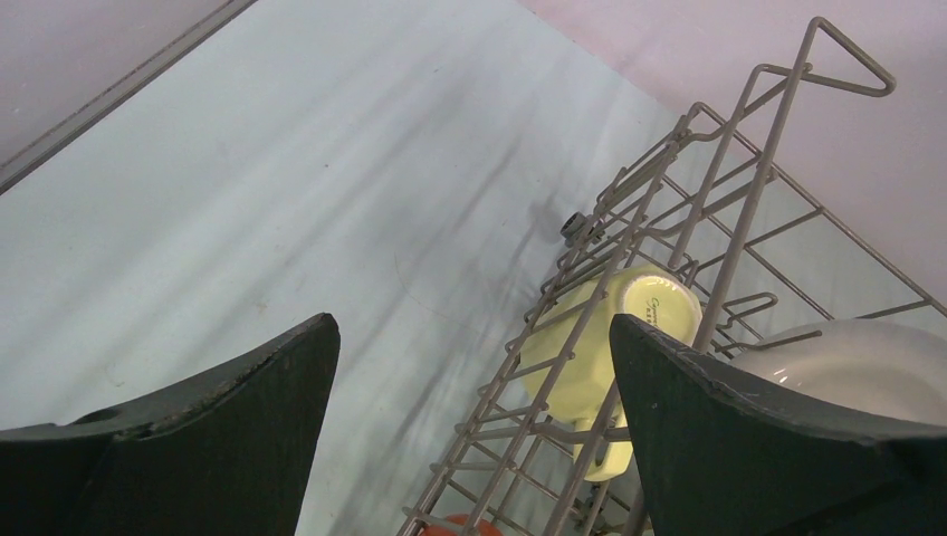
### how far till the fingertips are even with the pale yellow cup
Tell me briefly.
6.7 cm forward.

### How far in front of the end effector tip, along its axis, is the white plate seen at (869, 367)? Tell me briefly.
Close to 7.1 cm.

